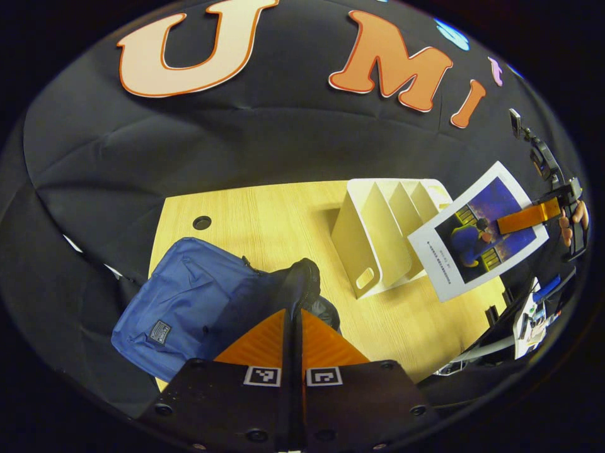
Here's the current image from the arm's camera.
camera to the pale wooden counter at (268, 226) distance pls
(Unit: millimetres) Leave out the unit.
573
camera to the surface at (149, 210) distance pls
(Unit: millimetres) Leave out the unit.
545
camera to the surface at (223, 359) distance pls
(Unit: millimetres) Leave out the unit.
71
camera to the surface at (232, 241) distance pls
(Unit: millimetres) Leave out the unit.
523
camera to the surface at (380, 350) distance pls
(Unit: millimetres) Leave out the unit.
371
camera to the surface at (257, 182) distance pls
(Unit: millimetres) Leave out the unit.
646
